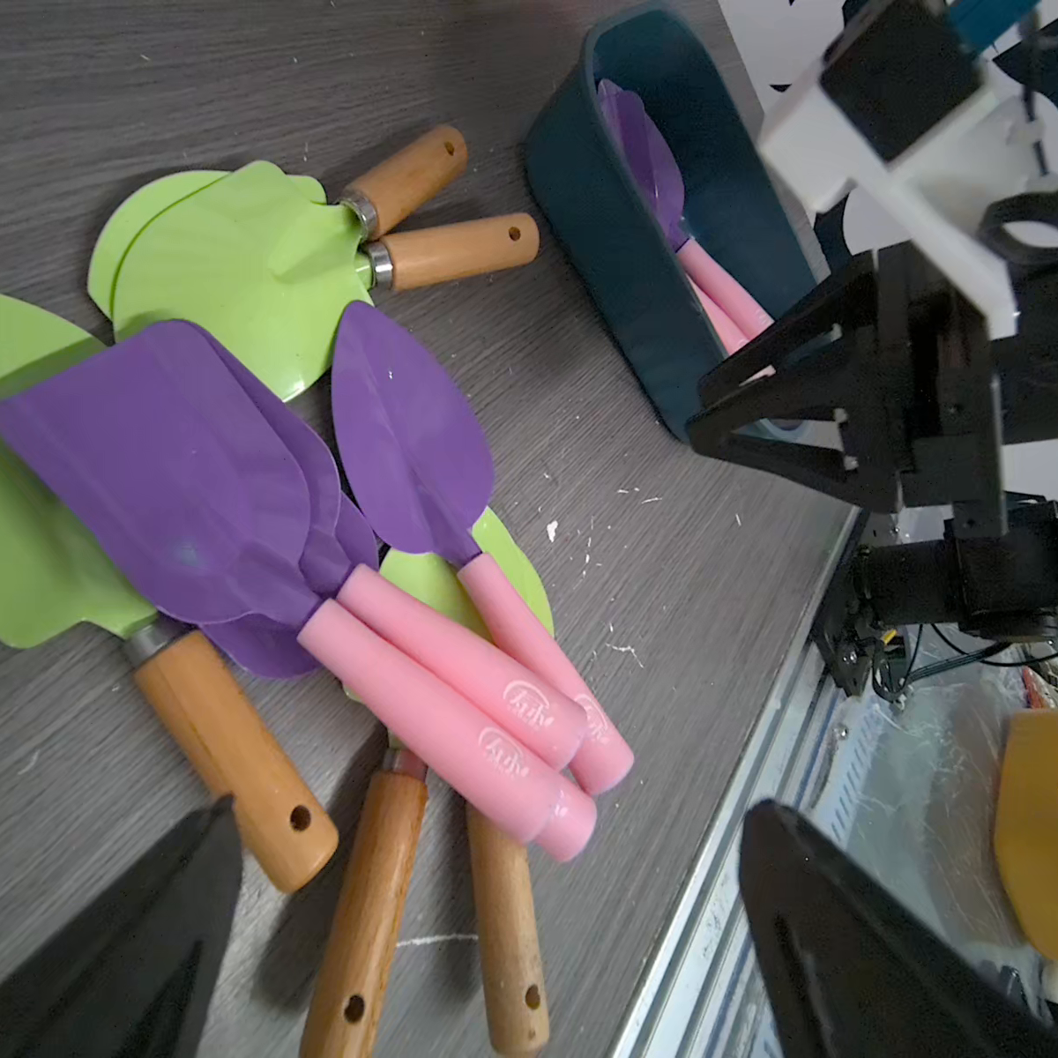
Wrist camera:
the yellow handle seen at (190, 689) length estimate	0.077 m
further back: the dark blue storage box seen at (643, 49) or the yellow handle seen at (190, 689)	the dark blue storage box
